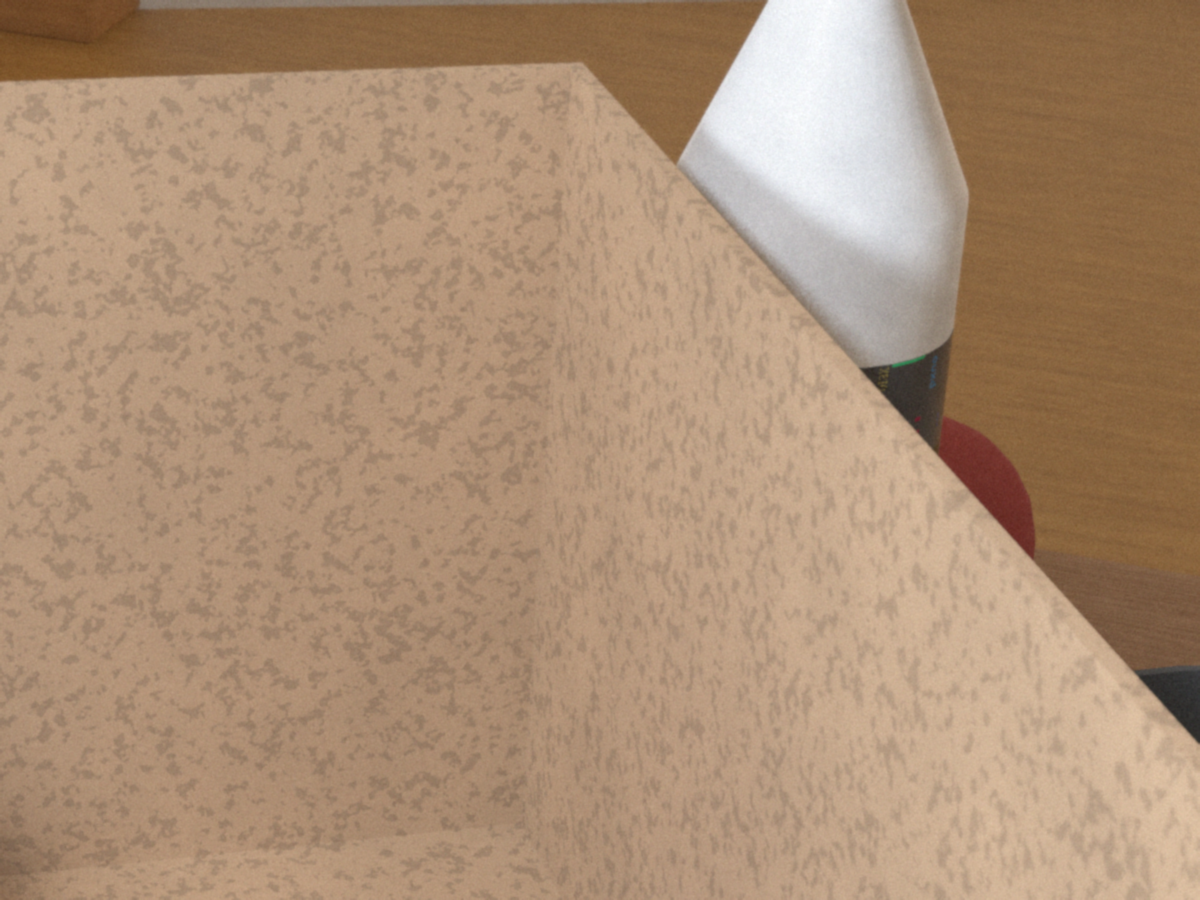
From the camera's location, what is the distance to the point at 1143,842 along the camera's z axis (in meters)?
0.56

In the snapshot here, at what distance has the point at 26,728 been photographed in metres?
0.87

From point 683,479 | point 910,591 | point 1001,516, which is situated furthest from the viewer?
point 1001,516

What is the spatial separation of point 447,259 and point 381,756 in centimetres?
14.3

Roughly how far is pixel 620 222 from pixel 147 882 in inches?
8.81

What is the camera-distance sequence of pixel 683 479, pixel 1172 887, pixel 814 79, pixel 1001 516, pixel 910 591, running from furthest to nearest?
pixel 1001 516 > pixel 814 79 > pixel 683 479 > pixel 910 591 > pixel 1172 887

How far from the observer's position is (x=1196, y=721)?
926mm

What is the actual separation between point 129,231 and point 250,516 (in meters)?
0.09

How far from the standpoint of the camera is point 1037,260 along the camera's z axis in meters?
3.60

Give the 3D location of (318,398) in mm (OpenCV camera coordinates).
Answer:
(-71, -13, 851)

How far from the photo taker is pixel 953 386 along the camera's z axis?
10.732ft

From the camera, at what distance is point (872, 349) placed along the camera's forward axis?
85.2cm

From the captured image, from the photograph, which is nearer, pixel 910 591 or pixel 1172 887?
pixel 1172 887

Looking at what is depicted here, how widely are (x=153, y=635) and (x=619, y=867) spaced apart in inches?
5.31

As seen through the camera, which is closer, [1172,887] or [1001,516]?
[1172,887]

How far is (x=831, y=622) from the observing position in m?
0.69

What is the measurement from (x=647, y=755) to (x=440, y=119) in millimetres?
164

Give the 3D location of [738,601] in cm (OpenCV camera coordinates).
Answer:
(3.0, 3.3, 74.0)

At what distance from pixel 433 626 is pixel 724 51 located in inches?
131.39

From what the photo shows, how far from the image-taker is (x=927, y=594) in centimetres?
63.6

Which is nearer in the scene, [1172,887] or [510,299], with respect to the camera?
[1172,887]

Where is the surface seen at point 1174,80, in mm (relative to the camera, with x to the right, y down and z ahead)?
(714, -459, 4191)

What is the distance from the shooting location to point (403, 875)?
0.90 m
